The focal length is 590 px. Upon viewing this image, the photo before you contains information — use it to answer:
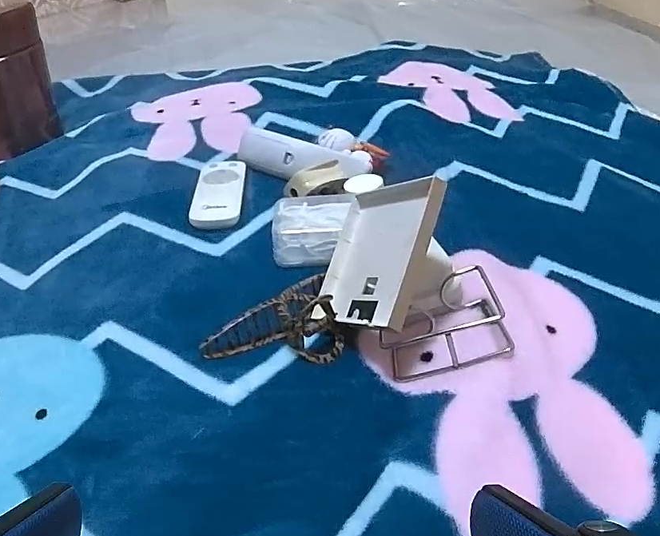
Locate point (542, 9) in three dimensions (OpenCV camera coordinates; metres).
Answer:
(0.542, -0.663, 1.349)

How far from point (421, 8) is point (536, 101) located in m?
0.65

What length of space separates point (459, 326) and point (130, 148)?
42.9 centimetres

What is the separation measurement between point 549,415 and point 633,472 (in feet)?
0.18

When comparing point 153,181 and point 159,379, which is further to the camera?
point 153,181

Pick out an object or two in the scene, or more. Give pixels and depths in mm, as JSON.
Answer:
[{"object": "stand", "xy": [441, 337], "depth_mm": 343}, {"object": "leopard-print strap", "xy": [271, 326], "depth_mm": 363}]

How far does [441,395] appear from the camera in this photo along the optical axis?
30.1cm

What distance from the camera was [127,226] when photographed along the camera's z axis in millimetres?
480

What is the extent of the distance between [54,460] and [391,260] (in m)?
0.22

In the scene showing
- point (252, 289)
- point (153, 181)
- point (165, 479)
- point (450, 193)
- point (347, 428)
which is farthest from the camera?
point (153, 181)

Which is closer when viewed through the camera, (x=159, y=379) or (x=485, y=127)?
(x=159, y=379)

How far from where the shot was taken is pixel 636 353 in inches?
12.92

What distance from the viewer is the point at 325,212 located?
1.445 ft

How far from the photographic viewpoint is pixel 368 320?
1.102 ft

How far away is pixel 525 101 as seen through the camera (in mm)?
694

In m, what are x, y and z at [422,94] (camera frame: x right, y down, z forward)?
(0.110, -0.205, 0.679)

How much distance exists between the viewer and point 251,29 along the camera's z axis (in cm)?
110.0

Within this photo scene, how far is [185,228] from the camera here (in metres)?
0.47
